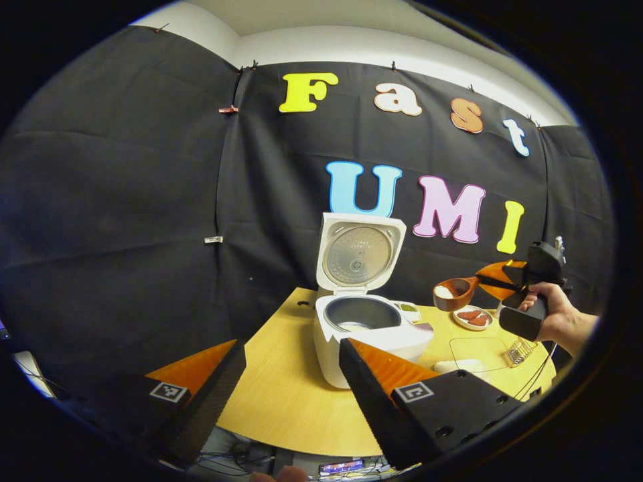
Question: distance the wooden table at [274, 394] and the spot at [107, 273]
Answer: About 62.0cm.

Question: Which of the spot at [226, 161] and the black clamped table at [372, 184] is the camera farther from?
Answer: I can't tell, because I don't see any black clamped table.

